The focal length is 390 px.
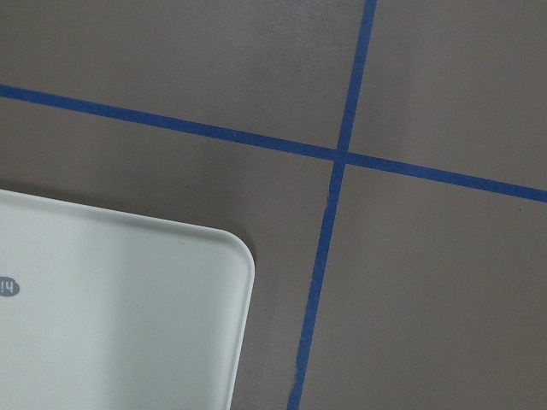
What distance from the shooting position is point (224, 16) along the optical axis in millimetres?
339

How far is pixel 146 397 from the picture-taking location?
1.083 ft

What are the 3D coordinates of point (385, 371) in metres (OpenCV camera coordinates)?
(0.096, 0.145, 0.341)

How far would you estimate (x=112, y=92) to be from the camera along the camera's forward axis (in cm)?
33.5

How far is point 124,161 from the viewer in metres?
0.335

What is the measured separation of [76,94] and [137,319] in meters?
0.198

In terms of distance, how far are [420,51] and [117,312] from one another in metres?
0.343

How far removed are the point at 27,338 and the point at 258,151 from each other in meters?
0.249

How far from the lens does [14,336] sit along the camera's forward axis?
1.073ft

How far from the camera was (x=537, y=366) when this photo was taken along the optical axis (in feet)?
1.133

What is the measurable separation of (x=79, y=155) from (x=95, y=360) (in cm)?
17.4

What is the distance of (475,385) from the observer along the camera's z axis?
34.3 centimetres

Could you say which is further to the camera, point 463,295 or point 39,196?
point 463,295

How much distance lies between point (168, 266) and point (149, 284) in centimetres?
2.1

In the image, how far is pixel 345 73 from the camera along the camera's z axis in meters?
0.342

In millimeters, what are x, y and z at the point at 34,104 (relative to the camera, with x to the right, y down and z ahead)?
(-202, -84, 333)

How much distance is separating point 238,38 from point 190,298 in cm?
22.6

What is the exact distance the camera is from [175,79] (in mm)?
337

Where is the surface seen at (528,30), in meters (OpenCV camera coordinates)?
(0.226, -0.154, 0.348)
